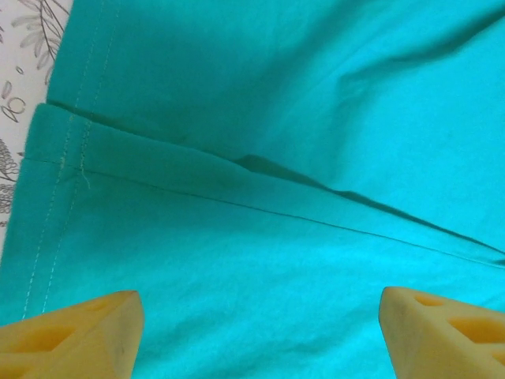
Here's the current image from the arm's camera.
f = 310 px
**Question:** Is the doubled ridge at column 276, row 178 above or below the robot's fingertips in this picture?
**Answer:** above

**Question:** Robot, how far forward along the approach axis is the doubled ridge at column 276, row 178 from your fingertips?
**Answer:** 0.076 m

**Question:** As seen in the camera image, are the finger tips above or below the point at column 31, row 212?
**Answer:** below

